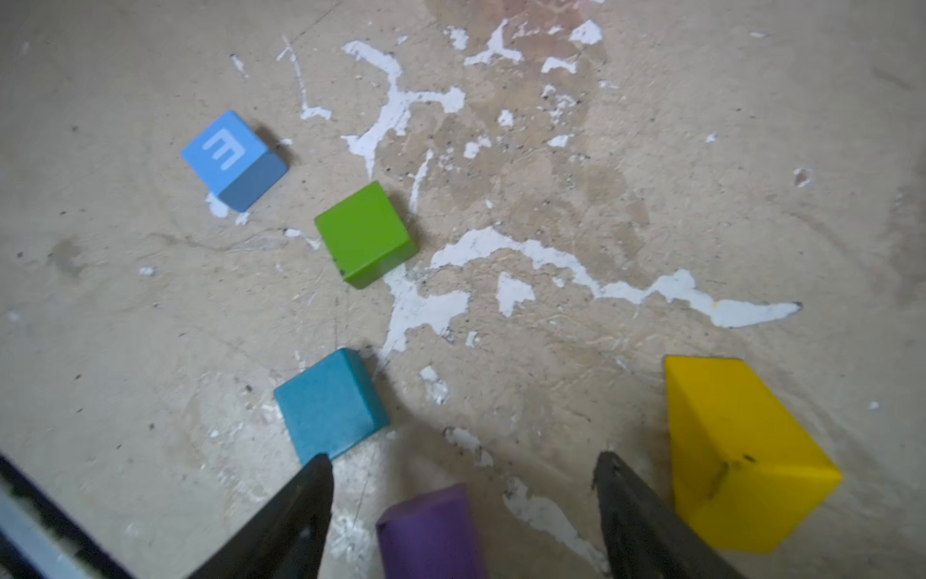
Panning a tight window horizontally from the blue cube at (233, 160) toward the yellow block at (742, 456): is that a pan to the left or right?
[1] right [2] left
[1]
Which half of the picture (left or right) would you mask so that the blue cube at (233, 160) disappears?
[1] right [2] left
[2]
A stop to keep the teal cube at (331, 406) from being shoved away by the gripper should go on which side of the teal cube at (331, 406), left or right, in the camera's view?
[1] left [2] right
[1]
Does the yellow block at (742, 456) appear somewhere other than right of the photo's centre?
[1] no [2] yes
[1]
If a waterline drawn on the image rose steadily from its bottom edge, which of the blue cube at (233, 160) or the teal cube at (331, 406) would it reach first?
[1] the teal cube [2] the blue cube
[1]
